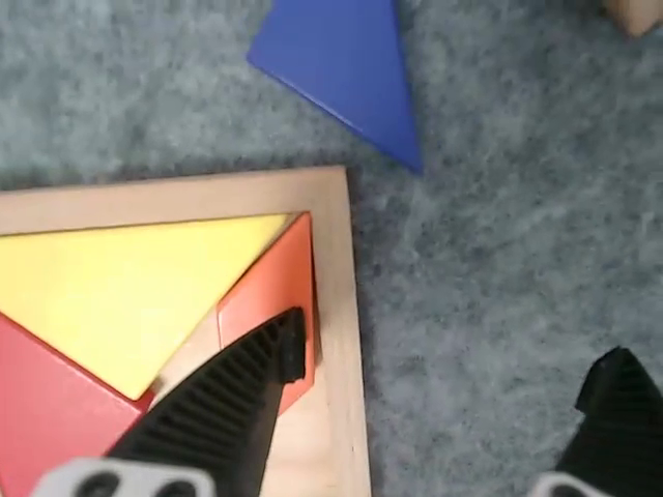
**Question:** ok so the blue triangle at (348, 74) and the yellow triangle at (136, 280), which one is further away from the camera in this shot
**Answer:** the yellow triangle

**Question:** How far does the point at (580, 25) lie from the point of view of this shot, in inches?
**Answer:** 4.2 in

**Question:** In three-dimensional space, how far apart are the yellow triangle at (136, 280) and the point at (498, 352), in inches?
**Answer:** 4.0 in

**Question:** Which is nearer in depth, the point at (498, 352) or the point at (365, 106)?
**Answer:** the point at (365, 106)

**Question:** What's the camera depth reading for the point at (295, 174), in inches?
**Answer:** 4.5 in

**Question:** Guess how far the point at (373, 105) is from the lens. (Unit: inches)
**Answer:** 4.2 in

